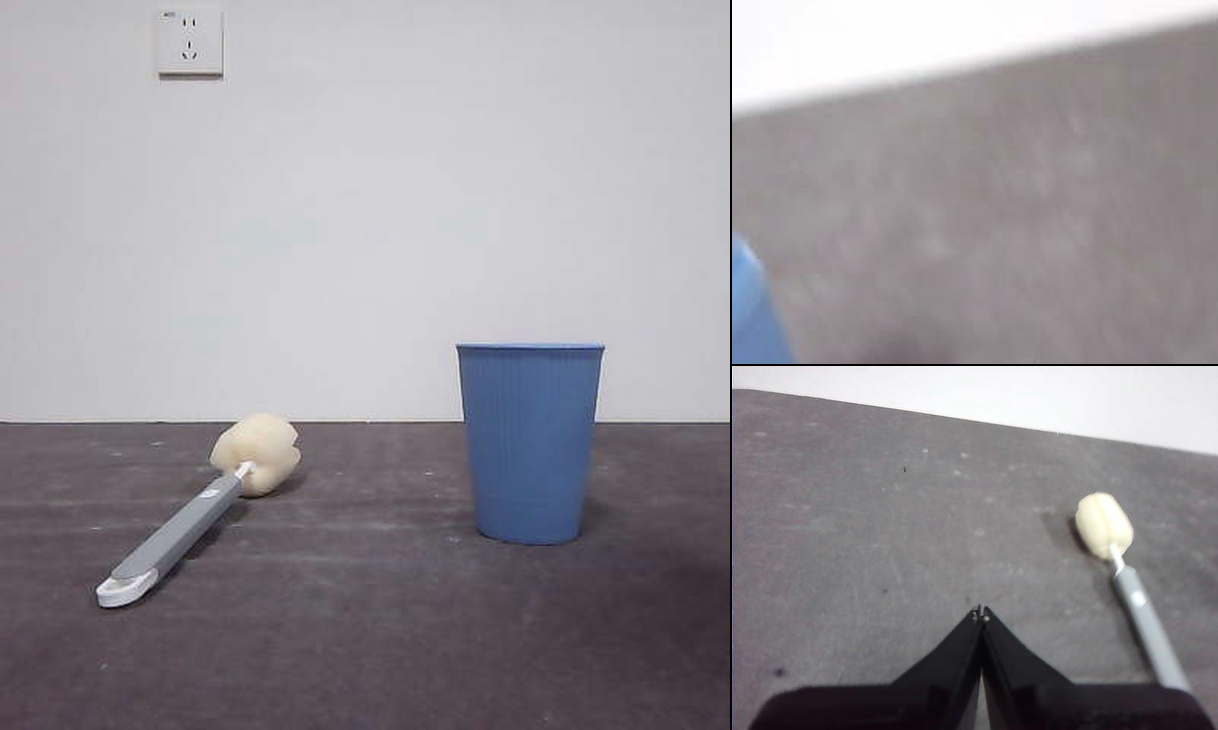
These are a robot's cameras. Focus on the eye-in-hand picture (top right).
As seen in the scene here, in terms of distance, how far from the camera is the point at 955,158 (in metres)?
0.590

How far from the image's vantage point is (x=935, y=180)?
22.34 inches

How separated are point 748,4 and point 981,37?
8.62 inches

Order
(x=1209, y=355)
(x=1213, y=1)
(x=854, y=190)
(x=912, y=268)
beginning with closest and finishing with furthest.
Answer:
(x=1209, y=355)
(x=912, y=268)
(x=854, y=190)
(x=1213, y=1)

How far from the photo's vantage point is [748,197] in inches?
24.77

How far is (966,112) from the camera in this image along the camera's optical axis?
2.180 ft

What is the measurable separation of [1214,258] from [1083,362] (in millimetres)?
93

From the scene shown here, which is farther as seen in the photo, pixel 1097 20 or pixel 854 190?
pixel 1097 20

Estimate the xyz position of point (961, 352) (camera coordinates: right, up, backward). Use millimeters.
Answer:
(-7, -82, -382)

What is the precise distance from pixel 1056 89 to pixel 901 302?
0.921ft

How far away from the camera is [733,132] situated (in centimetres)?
77.7

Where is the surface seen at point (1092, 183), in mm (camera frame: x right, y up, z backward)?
(73, -1, -498)

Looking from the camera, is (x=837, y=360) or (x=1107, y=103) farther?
(x=1107, y=103)

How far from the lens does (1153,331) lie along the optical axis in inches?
13.95

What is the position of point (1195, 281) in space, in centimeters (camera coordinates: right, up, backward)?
(10.7, -4.8, -37.9)

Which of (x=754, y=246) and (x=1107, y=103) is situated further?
(x=1107, y=103)

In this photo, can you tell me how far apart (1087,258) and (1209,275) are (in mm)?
70

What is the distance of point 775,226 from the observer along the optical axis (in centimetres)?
57.0

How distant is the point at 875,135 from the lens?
0.674 meters

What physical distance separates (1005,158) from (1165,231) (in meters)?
0.168

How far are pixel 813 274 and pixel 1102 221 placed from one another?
0.179 meters

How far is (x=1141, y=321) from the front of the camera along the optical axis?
36.3 centimetres

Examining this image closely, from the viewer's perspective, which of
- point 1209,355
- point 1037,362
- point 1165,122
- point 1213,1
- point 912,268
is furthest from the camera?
point 1213,1
